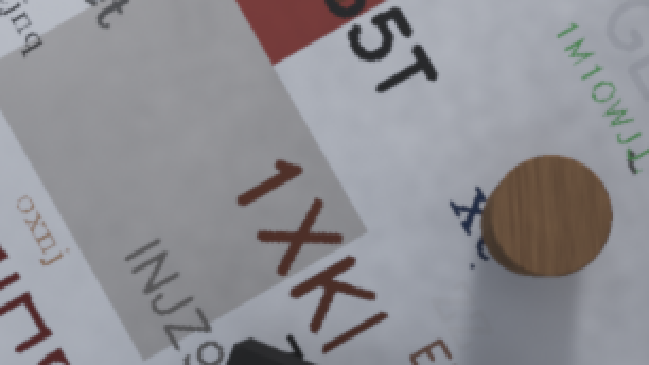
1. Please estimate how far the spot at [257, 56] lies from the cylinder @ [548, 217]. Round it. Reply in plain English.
My estimate is 13 cm.
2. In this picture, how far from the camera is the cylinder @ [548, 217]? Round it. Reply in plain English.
The cylinder @ [548, 217] sits about 29 cm away.
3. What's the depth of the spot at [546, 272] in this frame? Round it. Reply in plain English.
Around 29 cm.
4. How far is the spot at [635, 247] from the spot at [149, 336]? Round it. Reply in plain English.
Approximately 18 cm.
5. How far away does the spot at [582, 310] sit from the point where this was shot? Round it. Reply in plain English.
It's about 34 cm away.
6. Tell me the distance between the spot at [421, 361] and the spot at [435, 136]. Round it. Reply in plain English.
Just about 8 cm.
